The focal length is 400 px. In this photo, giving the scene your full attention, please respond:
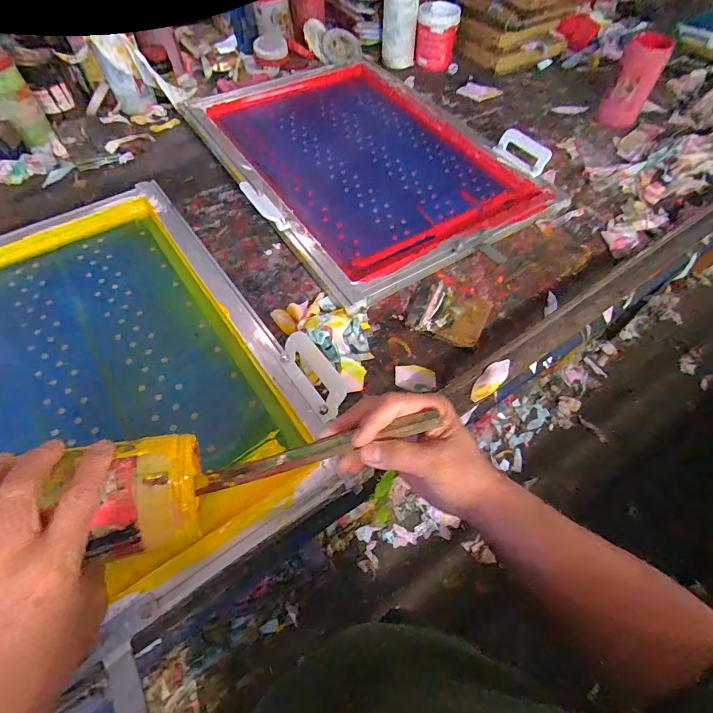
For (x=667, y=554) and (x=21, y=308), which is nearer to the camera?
(x=21, y=308)

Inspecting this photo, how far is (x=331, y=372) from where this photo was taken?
1.653 ft

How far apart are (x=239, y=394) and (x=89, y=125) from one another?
35.89 inches

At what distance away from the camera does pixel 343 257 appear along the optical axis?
74.2 centimetres

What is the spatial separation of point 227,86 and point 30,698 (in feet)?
4.181

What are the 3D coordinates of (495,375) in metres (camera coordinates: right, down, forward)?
(0.208, 0.028, 0.604)

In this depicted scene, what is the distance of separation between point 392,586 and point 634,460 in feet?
3.455

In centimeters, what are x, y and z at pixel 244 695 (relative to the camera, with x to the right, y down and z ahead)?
(-32.5, 98.3, 116.8)

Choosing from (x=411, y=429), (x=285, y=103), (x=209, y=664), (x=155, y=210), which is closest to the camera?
(x=411, y=429)

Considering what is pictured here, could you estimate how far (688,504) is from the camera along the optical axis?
1.507 meters

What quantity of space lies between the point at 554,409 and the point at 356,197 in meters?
1.306

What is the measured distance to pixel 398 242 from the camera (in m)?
0.782

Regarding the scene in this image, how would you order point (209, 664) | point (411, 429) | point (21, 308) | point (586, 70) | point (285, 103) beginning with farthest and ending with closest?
point (586, 70) → point (209, 664) → point (285, 103) → point (21, 308) → point (411, 429)

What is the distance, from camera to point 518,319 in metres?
0.677

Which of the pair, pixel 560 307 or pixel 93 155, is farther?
pixel 93 155

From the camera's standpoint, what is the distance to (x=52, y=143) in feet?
3.029

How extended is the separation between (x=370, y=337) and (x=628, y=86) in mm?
941

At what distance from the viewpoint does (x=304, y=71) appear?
116.0 centimetres

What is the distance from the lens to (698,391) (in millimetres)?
1759

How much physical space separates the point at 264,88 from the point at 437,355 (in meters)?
0.941

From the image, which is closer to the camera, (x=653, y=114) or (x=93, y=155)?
(x=93, y=155)

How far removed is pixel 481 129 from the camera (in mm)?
998

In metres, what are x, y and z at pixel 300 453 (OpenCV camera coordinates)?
(-0.047, 0.081, 0.335)
